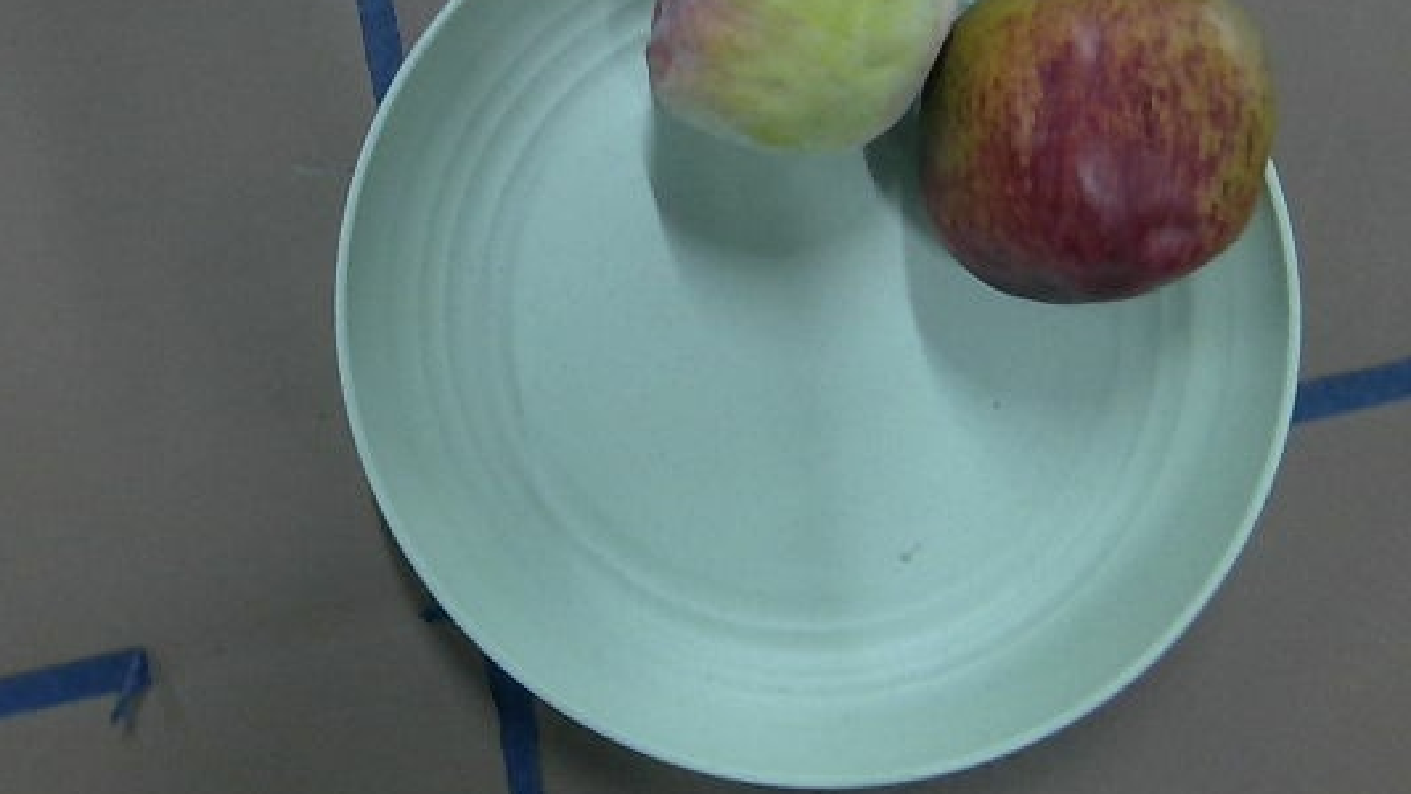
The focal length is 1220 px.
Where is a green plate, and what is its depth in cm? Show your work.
Position in the image: (800, 506)
Edge pixels: (364, 150), (1209, 597)
Size in the image = √((1209 − 364)² + (597 − 150)²) = 956 px
Actual size ≈ 22.2 cm
Depth = focal length × actual size / size in the image = 1220 × 22.2 / 956 = 28.3 cm
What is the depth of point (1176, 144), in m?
0.247
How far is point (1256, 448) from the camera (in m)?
0.286
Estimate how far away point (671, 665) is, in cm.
29.5
